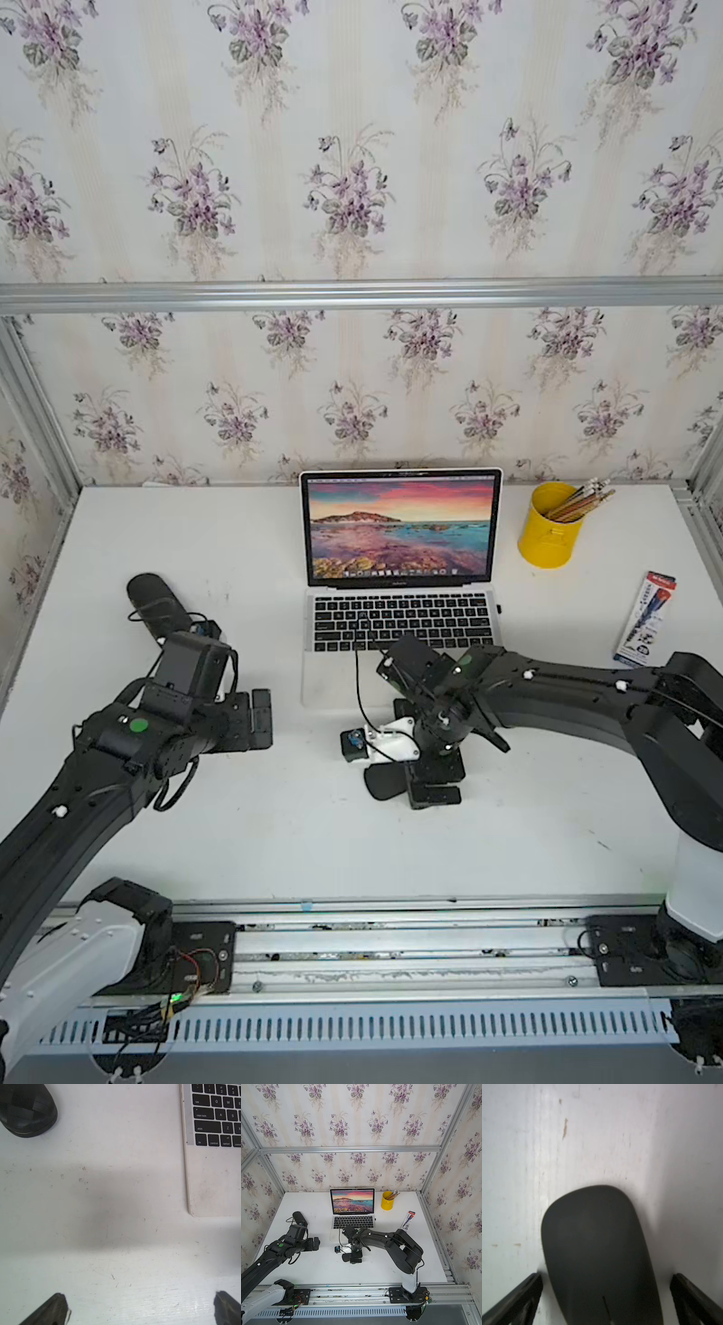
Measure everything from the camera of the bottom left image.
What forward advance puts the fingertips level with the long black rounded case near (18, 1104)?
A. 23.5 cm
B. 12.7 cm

B

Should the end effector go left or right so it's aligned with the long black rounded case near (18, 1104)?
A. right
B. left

B

